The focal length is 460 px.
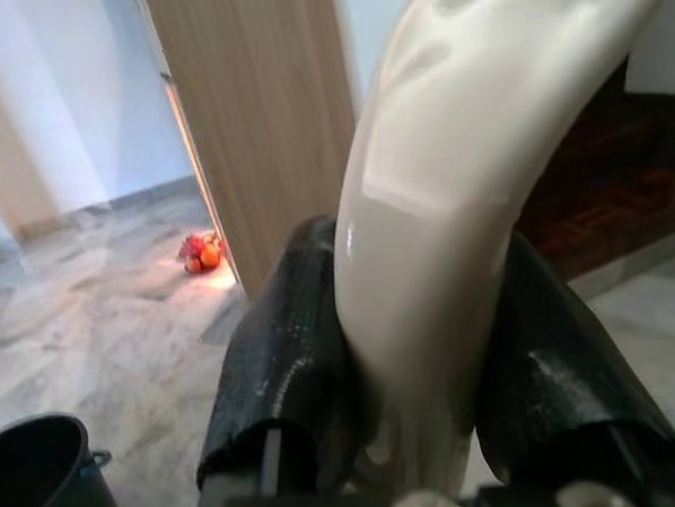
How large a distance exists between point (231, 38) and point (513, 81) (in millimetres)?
1120

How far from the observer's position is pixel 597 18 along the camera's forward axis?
2.92 inches

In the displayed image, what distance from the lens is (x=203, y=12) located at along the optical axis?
1016mm

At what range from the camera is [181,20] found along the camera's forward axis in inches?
39.68

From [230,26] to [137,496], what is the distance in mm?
1072

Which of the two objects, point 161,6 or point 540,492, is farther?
point 161,6

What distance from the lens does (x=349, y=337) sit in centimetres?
6.3

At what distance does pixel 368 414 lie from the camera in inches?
2.59

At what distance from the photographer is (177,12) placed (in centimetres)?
100.0

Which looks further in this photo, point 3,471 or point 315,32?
point 315,32

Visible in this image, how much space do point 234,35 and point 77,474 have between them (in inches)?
37.35

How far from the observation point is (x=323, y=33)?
112.3 centimetres

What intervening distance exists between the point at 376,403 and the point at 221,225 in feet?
4.016

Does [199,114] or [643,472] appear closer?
[643,472]

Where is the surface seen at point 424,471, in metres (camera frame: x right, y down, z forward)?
(0.013, 0.032, 0.068)

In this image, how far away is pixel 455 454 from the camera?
7.1cm

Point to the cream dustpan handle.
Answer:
[446, 250]

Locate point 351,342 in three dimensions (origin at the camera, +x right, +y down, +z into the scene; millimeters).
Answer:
(2, 12, 63)
